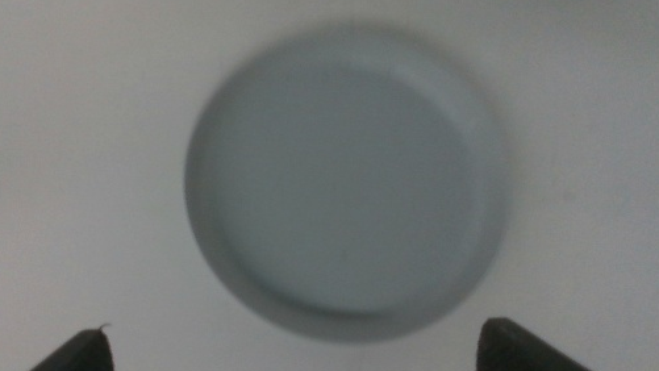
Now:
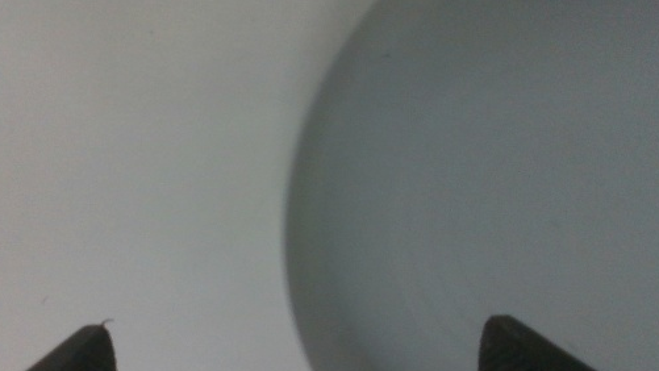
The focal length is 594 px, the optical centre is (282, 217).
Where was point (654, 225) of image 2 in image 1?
[391, 186]
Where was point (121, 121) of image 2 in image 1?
[121, 102]
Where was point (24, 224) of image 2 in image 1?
[63, 144]
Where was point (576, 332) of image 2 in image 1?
[348, 240]
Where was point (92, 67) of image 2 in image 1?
[113, 77]
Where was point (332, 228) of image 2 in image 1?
[218, 165]
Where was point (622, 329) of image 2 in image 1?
[375, 243]
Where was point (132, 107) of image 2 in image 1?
[127, 96]
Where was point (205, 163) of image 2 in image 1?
[159, 127]
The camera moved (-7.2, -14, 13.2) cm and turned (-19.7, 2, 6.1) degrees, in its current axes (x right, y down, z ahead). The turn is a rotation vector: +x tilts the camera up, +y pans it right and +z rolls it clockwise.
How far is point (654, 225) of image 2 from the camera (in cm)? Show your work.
In image 1: (391, 186)
Lens distortion: small
Corrected for the turn = (391, 186) rotated by (19.7, -2, -6.1) degrees = (362, -42)
Parallax in x = 362 - 654 = -292 px
Pixels from centre = 362 - 282 = 80 px
Depth = (focal length * move right - pixels from centre * move ahead) / parallax = (594 * (-7.2) - 80 * 13.2) / (-292) = (-4276.8 - 1056) / (-292) = -5332.8 / (-292) = 18.3 cm
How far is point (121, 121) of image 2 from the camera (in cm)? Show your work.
In image 1: (121, 102)
Lens distortion: small
Corrected for the turn = (121, 102) rotated by (19.7, -2, -6.1) degrees = (50, -114)
Parallax in y = -114 - 121 = -235 px
Pixels from centre = -114 - 217 = -331 px
Depth = (focal length * move down - pixels from centre * move ahead) / parallax = (594 * (-14) - (-331) * 13.2) / (-235) = (-8316 - (-4369.2)) / (-235) = -3946.8 / (-235) = 16.8 cm
